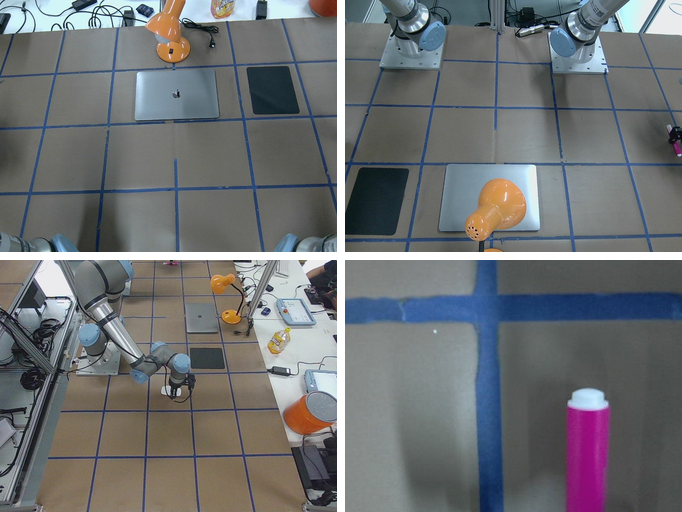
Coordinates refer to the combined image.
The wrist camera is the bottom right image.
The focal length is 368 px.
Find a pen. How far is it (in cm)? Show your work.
Position in the image: (588, 488)
Edge pixels: (566, 489), (605, 489)
Size in pixels = 605 - 566 = 39 px
Real size ~ 1.5 cm
Distance = focal length * real size / size in pixels = 368 * 1.5 / 39 = 14.2 cm
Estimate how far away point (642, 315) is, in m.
0.14
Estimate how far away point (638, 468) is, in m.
0.15
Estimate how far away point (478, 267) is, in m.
0.14
